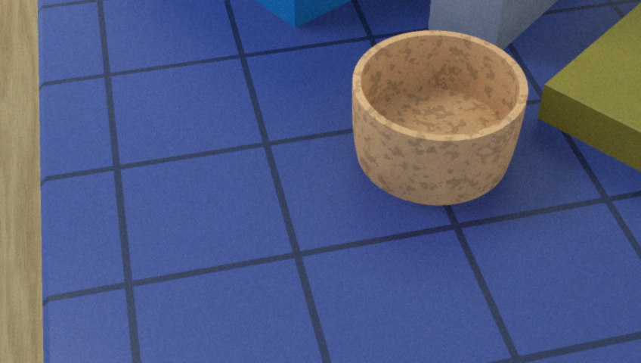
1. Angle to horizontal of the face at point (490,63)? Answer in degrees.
90 degrees.
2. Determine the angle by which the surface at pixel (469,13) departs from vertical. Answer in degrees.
0 degrees.
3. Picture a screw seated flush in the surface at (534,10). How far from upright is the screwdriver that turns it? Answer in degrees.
90 degrees.
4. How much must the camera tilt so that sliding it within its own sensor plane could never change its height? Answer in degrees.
45 degrees.
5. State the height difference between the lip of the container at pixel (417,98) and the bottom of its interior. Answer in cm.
2.0 cm.
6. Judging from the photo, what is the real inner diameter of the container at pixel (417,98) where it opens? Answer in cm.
4.6 cm.
